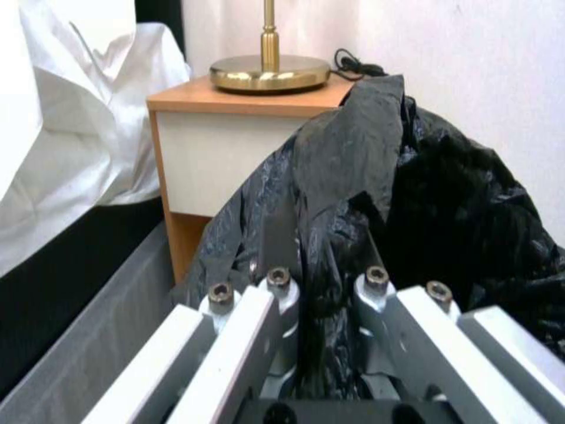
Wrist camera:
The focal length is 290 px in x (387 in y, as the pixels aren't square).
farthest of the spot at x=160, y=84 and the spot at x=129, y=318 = the spot at x=160, y=84
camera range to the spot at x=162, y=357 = 70 mm
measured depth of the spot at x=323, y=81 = 502 mm
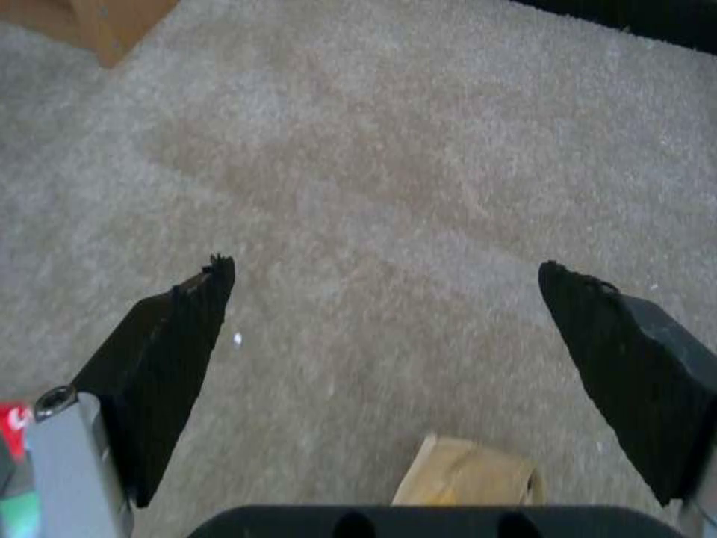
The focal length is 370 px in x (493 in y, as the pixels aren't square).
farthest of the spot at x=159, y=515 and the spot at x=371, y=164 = the spot at x=371, y=164
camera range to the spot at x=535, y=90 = 440 mm
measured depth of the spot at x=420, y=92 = 430 mm
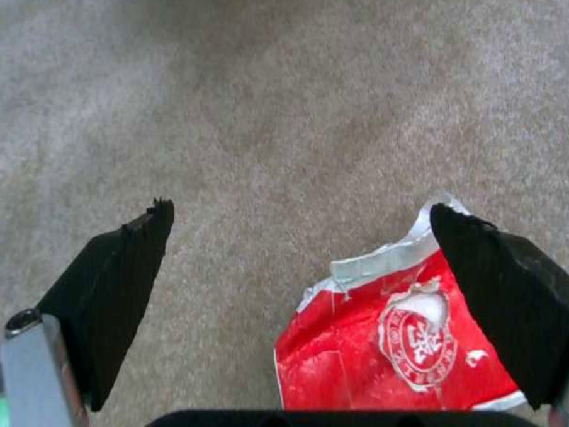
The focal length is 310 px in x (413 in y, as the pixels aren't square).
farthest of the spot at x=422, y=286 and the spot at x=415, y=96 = the spot at x=415, y=96
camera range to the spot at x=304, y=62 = 297 mm
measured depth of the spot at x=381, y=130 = 261 mm
